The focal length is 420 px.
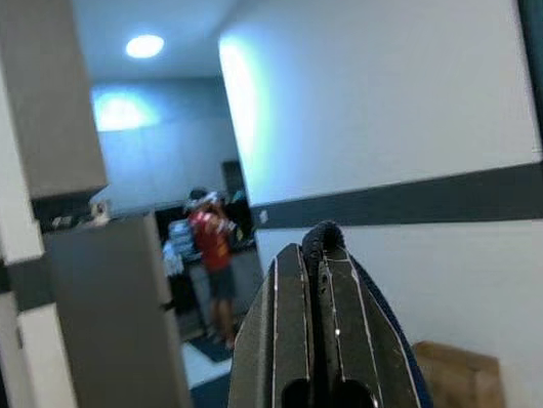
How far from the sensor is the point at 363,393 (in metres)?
0.066

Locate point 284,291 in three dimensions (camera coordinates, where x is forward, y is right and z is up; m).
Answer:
(0.083, 0.003, -0.017)

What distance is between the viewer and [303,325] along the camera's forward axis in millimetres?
76

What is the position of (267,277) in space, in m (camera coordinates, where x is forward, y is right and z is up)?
(0.087, -0.001, -0.015)

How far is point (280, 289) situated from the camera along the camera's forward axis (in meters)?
0.083

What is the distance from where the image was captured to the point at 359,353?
7.1cm

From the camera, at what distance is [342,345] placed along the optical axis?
7.1 centimetres

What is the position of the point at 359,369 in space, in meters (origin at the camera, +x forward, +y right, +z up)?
(0.068, 0.014, -0.027)

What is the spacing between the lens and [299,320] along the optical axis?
0.077 m

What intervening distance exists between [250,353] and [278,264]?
22 mm

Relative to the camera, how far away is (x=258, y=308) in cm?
8.1

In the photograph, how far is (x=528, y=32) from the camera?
3.214 ft

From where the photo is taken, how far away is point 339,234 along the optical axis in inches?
3.96
